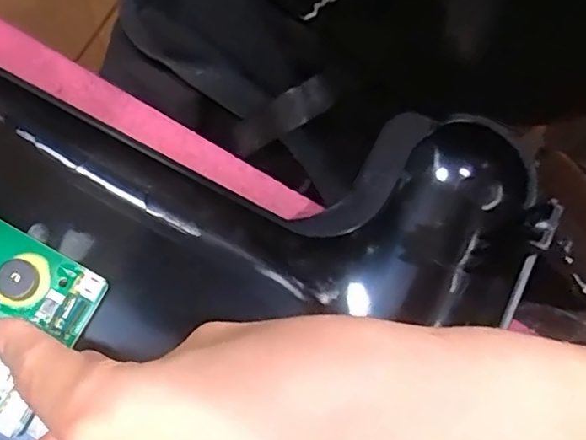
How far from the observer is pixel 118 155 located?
8.69 inches

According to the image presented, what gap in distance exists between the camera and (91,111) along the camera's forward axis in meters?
0.23

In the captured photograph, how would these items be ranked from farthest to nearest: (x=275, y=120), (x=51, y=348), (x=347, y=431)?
(x=275, y=120) → (x=51, y=348) → (x=347, y=431)

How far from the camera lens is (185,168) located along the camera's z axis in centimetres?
22.7

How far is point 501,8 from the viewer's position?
1.025ft

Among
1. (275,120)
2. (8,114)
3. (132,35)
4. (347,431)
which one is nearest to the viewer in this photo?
(347,431)

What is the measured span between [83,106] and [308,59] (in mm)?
198

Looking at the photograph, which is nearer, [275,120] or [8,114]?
[8,114]

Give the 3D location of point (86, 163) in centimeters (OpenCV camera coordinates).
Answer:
(-8.0, -2.2, 22.0)

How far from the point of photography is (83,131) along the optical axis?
8.62 inches

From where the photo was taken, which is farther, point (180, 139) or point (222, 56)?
point (222, 56)

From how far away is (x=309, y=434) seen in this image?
0.13m

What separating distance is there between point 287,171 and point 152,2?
0.17m

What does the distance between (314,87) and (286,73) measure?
27 millimetres

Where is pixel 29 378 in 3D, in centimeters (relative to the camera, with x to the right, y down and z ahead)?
(-7.0, 4.2, 14.9)

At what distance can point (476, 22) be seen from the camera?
1.065 ft

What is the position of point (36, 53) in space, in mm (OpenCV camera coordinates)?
(-106, -69, 229)

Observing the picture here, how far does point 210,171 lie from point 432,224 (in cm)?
8.5

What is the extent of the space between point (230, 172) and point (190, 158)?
0.02 metres

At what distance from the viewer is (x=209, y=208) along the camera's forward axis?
224mm

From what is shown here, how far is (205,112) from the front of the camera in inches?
16.28

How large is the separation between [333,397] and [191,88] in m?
0.33

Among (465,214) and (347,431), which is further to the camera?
(465,214)
